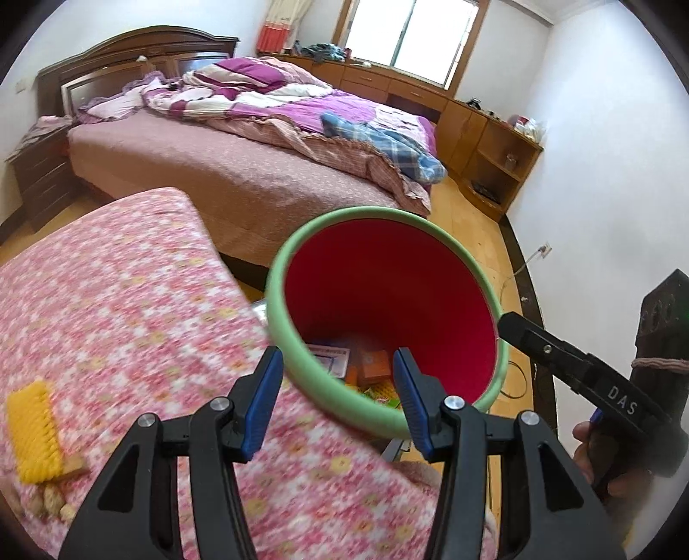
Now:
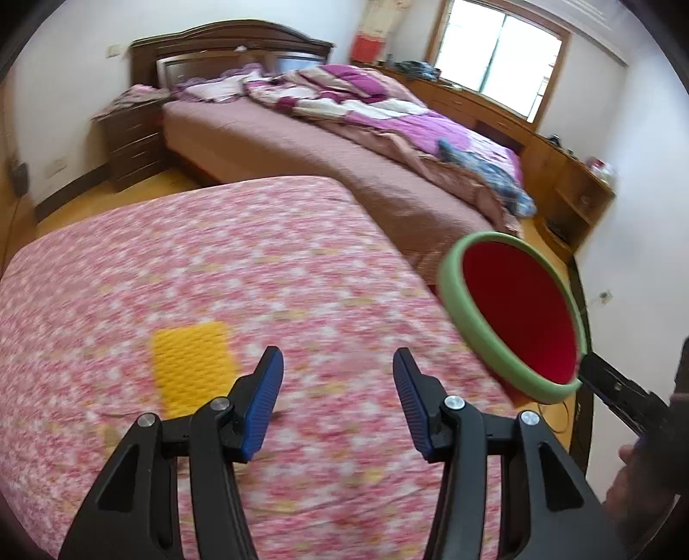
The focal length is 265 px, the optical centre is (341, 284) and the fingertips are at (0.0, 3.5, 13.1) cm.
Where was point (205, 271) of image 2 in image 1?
[38, 327]
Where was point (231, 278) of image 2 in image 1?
[54, 331]
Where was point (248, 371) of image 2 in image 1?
[65, 427]
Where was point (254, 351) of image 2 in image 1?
[66, 406]
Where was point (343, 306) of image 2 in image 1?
[136, 347]
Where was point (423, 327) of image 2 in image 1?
[219, 362]
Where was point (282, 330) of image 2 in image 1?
[85, 382]
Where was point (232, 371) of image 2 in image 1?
[52, 429]
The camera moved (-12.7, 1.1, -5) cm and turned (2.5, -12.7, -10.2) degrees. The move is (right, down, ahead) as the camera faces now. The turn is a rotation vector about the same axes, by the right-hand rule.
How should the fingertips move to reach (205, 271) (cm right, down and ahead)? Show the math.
Match in image 1: (38, 327)
Lens distortion: too large to triangulate
Depth by eye ≈ 22.5 cm
Right of the camera ≈ -12.8 cm
Down from the camera ≈ -1.3 cm
Offset = (right, down, depth) − fingertips = (-12.8, -1.3, 22.5) − (0.0, 3.5, 13.1) = (-12.8, -4.8, 9.4) cm
If I closed now, would that point be between the fingertips? no
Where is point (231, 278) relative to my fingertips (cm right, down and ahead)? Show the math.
Match in image 1: (54, 331)
Lens distortion: too large to triangulate
Depth by eye ≈ 22.6 cm
Right of the camera ≈ -10.0 cm
Down from the camera ≈ -0.6 cm
Offset = (right, down, depth) − fingertips = (-10.0, -0.6, 22.6) − (0.0, 3.5, 13.1) = (-10.0, -4.1, 9.5) cm
If I closed now, would that point be between the fingertips? no
